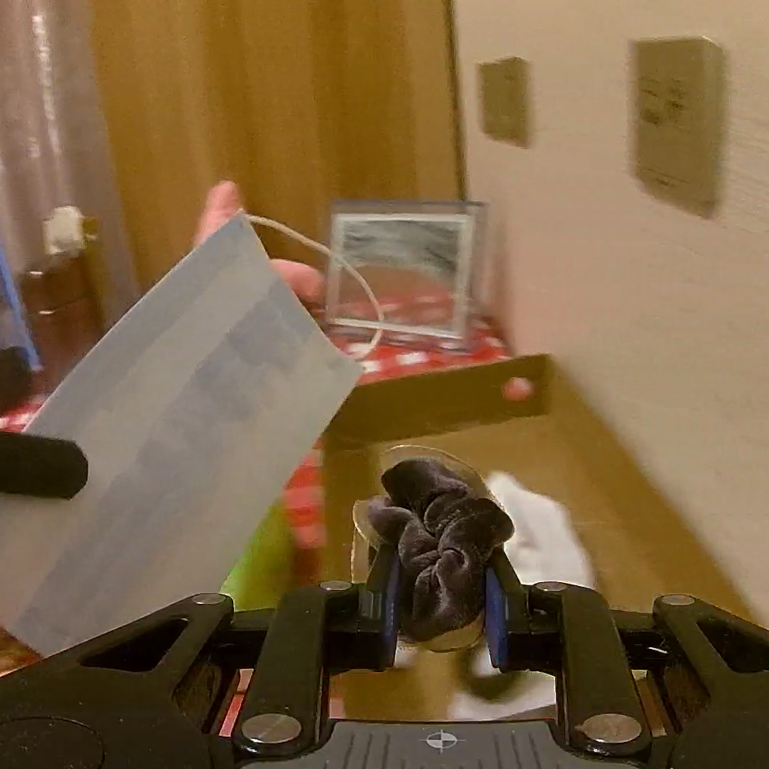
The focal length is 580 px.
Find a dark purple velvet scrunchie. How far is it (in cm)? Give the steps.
Position in the image: (443, 531)
Endpoints: (398, 556), (511, 522)
Span in pixels = √((511 - 398)² + (556 - 522)²) = 118 px
Real span ≈ 3.2 cm
Distance from the camera = focal length × real span / span in pixels = 580 × 3.2 / 118 = 15.7 cm
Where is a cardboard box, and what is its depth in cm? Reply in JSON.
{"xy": [560, 450], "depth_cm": 50.8}
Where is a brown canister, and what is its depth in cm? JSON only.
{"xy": [60, 304], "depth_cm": 63.4}
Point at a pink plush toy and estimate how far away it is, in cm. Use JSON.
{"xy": [224, 198], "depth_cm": 71.9}
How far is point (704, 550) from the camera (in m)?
0.31
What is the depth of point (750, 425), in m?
0.26
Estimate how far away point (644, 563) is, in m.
0.39
